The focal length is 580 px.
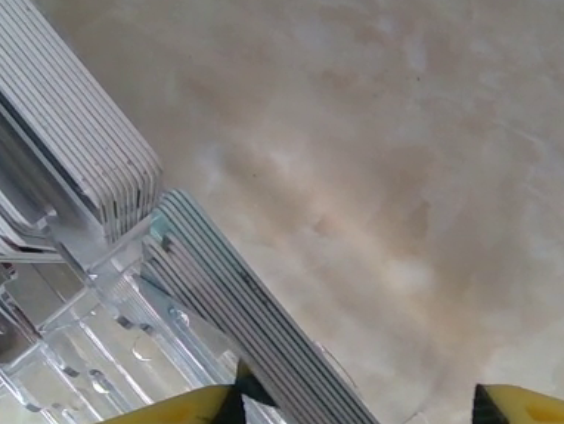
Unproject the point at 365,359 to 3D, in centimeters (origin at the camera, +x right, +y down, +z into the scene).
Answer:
(3.0, 5.3, 20.6)

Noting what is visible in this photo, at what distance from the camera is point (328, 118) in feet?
0.67

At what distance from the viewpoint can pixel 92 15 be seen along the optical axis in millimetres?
210

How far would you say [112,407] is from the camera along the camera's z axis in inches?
8.29

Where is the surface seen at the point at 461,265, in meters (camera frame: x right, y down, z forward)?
(0.064, 0.019, 0.203)

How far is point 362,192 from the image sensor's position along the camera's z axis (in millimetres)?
205

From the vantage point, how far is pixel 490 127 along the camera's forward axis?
20.1cm

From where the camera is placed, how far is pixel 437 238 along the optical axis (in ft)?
0.67

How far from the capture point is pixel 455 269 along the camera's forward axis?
20.3 cm

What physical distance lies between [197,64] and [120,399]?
117 mm

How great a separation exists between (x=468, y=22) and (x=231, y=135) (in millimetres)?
94

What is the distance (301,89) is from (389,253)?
0.216ft

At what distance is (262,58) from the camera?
206 millimetres

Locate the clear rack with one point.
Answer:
(64, 367)

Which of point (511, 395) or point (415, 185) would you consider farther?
point (415, 185)

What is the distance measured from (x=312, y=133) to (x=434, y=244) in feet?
0.19

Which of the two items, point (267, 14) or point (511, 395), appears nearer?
point (511, 395)
